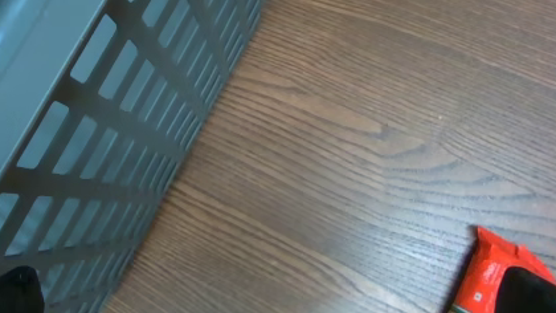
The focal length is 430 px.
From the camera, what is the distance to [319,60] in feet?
1.289

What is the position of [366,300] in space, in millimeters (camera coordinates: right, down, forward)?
(71, 116, 356)

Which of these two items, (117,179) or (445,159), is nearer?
(117,179)

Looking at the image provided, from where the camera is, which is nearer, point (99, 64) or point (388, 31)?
point (99, 64)

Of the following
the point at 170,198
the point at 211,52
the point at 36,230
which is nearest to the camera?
the point at 36,230

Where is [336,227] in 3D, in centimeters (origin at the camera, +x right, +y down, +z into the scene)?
(4.9, 5.9, 36.8)

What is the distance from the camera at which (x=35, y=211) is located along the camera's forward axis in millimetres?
170

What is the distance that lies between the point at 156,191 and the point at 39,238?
0.493 feet

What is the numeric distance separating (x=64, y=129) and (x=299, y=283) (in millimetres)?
257

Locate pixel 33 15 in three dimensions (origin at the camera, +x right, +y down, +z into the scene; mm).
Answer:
(-233, -134, 394)

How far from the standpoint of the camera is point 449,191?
365mm

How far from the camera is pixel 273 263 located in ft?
1.204

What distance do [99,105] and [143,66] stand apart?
0.101 ft

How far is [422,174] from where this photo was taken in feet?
1.210

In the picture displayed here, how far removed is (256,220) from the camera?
37.4 cm

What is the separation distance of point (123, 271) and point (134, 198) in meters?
0.108

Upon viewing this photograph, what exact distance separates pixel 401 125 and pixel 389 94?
29 millimetres

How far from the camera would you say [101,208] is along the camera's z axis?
0.232 metres

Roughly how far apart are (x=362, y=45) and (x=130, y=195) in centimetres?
24.4

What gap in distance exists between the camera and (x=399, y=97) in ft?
1.251

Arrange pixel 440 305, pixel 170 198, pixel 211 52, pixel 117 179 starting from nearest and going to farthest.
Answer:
pixel 117 179 < pixel 211 52 < pixel 440 305 < pixel 170 198

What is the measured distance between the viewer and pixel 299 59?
39.5 centimetres

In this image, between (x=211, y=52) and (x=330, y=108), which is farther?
(x=330, y=108)
